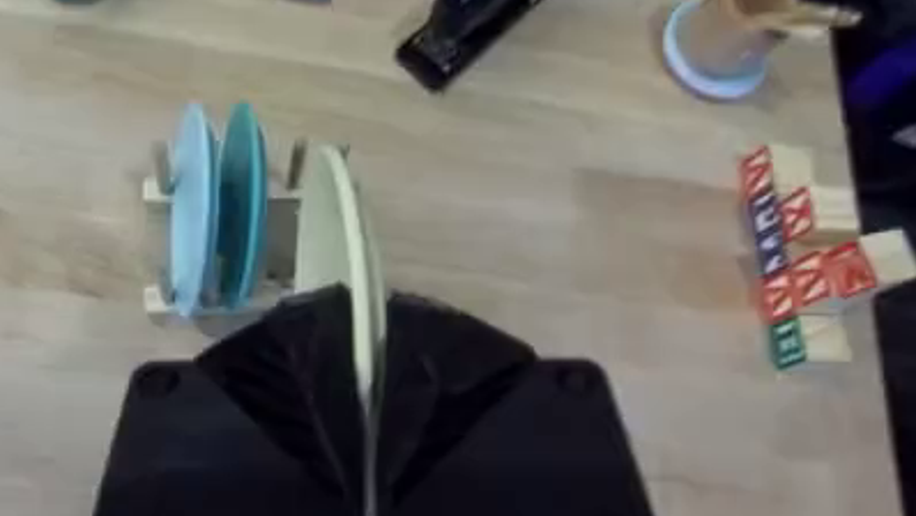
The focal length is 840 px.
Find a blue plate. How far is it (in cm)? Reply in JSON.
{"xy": [245, 160], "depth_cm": 42.4}
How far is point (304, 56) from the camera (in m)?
0.57
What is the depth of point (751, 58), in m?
0.58
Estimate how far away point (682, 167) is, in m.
0.59
